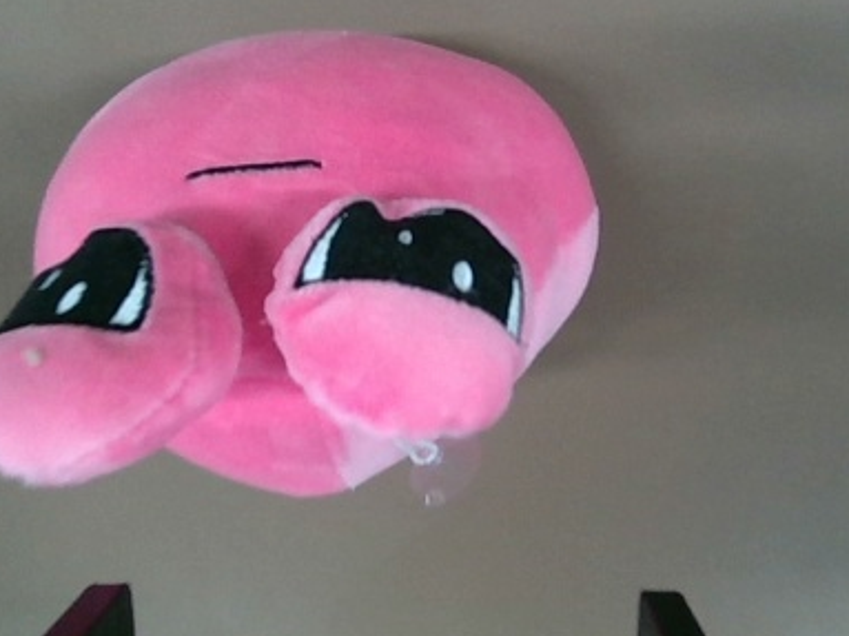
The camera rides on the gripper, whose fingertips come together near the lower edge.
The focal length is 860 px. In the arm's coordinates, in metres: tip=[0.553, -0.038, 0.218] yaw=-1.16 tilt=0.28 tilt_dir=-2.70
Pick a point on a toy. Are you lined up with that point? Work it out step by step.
Toy: pixel (315, 240)
Spot straight below the gripper: (415, 242)
Error right in the picture ≈ -0.016 m
Error up in the picture ≈ 0.060 m
Picture right, in the arm's axes = (cos(yaw), sin(yaw)) = (cos(-1.16), sin(-1.16)) = (0.399, -0.917)
Picture up, in the arm's axes = (-sin(yaw), cos(yaw)) = (0.917, 0.399)
Move = error right × picture right + error up × picture up = -0.016 × (0.399, -0.917) + 0.060 × (0.917, 0.399) = (0.049, 0.039) m
Goal = tip + move = (0.553, -0.038) + (0.049, 0.039) = (0.602, 0.001) m
Distance to move = √(0.049² + 0.039²) = 0.063 m
Lined up (within 0.02 m)? 0.063 ≥ 0.02, so no
